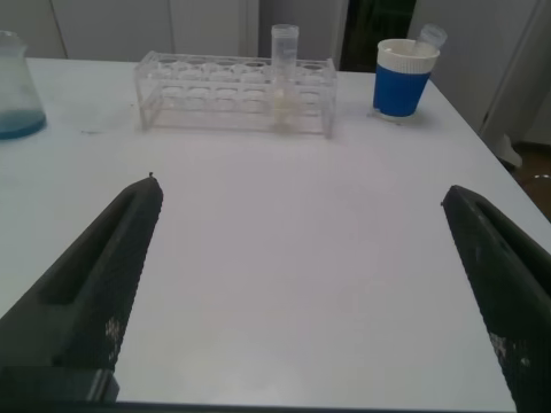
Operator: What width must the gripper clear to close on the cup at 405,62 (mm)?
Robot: 64 mm, roughly.
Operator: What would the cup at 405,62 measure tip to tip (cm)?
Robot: around 10.4 cm
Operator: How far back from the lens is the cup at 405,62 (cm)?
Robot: I'd say 45.5 cm.
